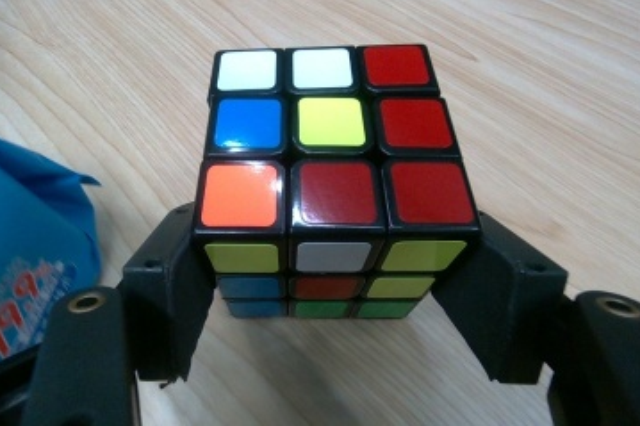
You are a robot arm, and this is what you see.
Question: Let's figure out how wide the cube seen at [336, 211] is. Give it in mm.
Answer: 17 mm

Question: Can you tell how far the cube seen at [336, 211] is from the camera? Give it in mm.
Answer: 70 mm

